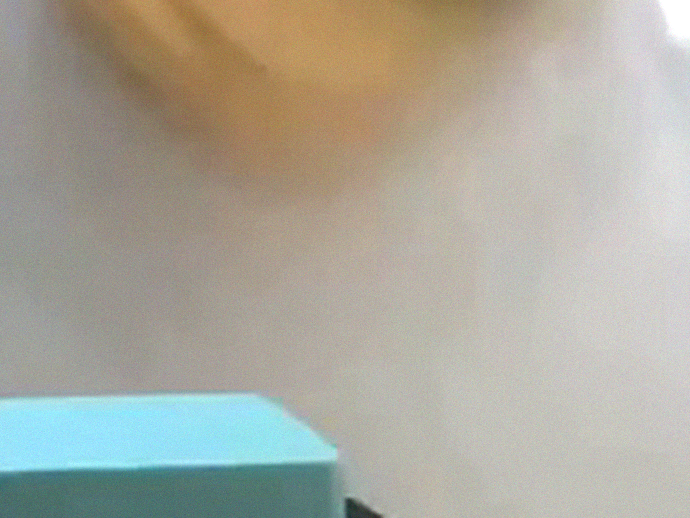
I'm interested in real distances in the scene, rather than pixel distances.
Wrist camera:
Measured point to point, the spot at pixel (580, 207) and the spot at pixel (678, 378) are 4 cm apart.
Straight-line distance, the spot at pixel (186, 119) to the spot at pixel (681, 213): 11 cm.
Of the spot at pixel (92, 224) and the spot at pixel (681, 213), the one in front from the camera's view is the spot at pixel (92, 224).
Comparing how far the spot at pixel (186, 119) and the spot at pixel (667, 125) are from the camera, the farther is the spot at pixel (667, 125).
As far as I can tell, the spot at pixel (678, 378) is 25 cm from the camera.
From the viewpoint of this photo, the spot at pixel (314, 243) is 25 cm away.
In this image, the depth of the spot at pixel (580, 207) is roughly 27 cm.
